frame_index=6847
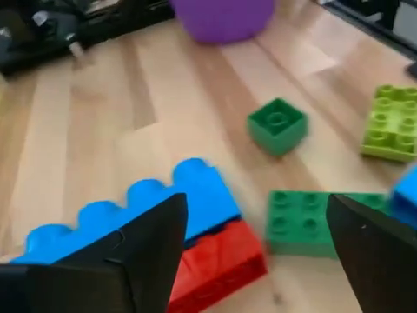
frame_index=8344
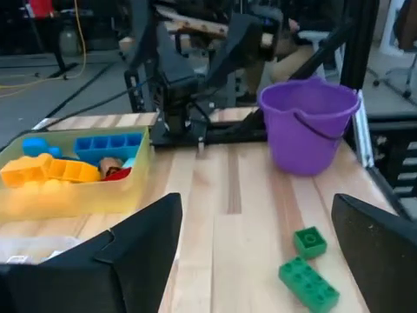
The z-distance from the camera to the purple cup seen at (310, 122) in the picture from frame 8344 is 41.2cm.
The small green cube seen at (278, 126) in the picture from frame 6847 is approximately 3.7cm in width.
